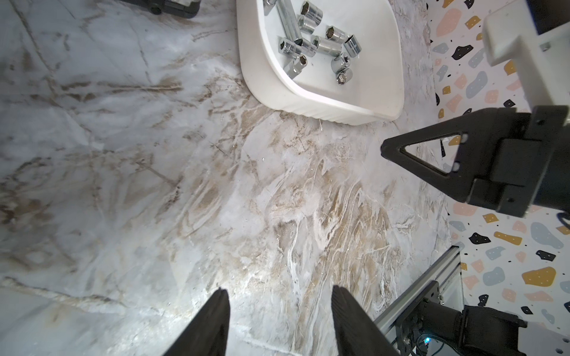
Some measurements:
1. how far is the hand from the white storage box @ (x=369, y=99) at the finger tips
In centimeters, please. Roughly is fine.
32 cm
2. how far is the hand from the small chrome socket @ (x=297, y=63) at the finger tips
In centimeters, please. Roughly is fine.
22 cm
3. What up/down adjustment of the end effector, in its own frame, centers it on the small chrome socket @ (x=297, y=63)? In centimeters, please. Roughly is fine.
10 cm up
